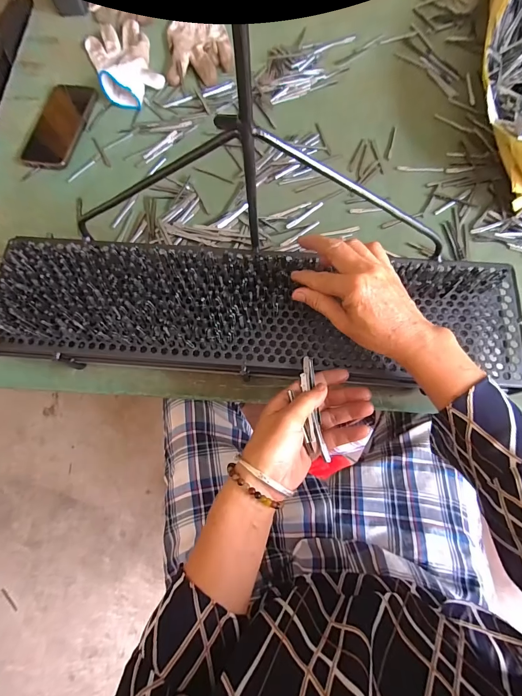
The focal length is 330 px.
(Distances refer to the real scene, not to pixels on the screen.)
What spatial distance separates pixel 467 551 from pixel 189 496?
0.341 metres

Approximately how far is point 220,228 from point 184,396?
0.246 meters

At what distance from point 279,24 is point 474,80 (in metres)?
0.345

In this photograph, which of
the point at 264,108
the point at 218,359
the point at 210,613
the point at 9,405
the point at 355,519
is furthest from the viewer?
the point at 9,405

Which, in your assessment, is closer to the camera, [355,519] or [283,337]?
[283,337]

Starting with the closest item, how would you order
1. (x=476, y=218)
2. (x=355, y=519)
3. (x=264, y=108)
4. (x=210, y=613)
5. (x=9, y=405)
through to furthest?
(x=210, y=613) < (x=355, y=519) < (x=476, y=218) < (x=264, y=108) < (x=9, y=405)

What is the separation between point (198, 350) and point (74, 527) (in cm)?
90.5

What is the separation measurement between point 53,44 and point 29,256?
1.680 ft

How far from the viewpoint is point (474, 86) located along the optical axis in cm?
54.8

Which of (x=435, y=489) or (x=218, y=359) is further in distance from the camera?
(x=435, y=489)

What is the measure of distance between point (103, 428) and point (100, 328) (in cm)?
75.1

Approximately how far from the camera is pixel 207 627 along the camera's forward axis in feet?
0.886

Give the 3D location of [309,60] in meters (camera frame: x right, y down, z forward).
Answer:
(0.083, -0.489, 0.569)

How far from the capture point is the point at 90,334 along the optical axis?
0.373m

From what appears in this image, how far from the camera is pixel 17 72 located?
0.598 m

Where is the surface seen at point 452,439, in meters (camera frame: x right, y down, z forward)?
(0.169, 0.081, 0.295)

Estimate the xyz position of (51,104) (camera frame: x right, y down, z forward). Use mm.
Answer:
(-356, -415, 569)

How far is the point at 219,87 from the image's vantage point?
0.560 metres

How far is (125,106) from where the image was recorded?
0.552 metres

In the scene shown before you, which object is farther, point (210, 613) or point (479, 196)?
point (479, 196)

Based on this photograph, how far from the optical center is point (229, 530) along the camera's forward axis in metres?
0.282

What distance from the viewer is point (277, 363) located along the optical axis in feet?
1.186

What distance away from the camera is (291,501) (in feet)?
1.410
